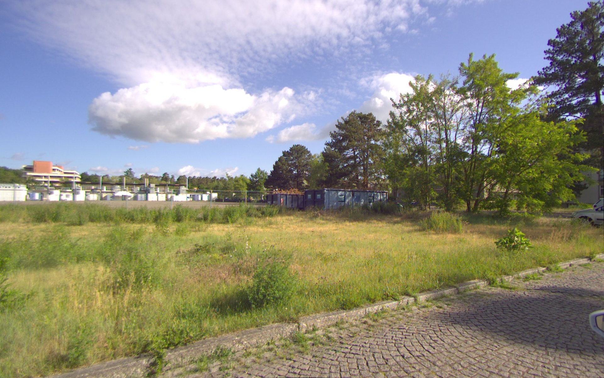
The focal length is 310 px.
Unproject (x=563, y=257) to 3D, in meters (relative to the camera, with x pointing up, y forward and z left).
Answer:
(-1.59, 7.76, -6.49)

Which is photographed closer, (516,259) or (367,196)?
(516,259)

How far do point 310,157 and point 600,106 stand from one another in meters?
55.1

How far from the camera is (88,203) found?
51.3 ft

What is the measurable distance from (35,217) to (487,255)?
18.4 metres

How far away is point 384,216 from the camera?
17999mm

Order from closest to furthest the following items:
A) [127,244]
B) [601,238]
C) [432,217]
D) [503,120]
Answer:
1. [127,244]
2. [601,238]
3. [432,217]
4. [503,120]

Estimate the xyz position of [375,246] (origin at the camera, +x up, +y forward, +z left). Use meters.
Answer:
(-1.47, 8.59, -1.98)

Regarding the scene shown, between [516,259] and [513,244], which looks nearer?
[516,259]

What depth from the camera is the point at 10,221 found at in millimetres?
13645

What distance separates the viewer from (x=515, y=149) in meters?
18.2

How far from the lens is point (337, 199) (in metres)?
22.4

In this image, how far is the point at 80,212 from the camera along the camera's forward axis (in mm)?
13420

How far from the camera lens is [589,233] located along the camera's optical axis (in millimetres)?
11398

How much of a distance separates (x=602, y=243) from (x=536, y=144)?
7.76 meters

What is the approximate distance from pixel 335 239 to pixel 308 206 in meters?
9.92

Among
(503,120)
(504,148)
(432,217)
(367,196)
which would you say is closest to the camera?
(432,217)

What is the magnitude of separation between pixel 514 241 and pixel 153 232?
34.3 feet

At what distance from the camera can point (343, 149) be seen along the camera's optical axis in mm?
66752

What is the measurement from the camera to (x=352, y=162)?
195 feet

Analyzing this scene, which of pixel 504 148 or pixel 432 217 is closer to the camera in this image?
pixel 432 217

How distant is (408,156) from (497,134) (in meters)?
5.12

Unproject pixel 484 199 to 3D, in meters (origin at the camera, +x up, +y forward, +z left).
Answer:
(-0.50, 18.98, -11.06)
